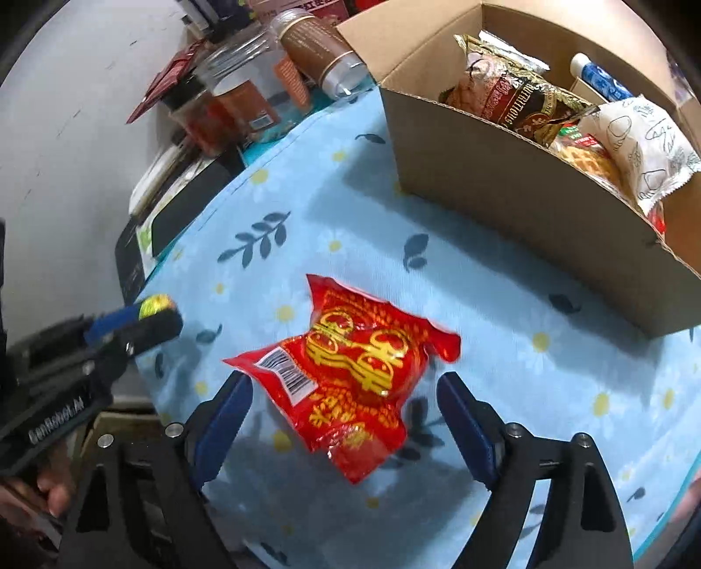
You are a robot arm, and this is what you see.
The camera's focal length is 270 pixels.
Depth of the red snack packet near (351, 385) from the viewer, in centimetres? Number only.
12.5
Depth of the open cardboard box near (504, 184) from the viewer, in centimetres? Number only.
10.5
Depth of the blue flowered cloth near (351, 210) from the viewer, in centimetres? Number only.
18.2
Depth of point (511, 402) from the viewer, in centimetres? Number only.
12.3
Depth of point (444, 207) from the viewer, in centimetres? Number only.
16.2
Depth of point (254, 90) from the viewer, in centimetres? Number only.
17.4
